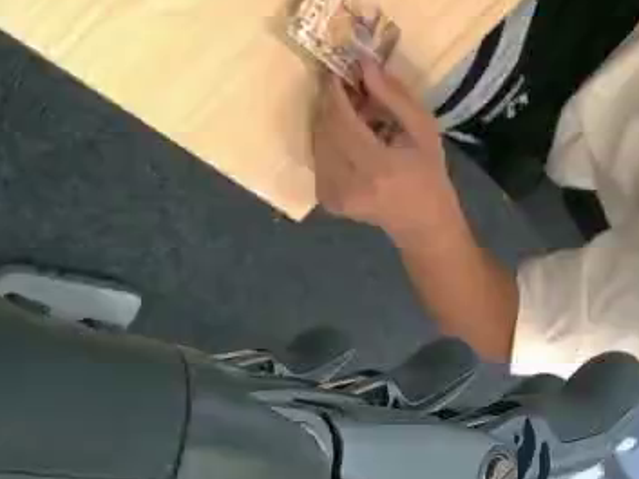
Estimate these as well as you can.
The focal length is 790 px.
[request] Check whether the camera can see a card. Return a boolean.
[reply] true
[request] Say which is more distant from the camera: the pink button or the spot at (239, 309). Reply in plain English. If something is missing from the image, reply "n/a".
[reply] n/a
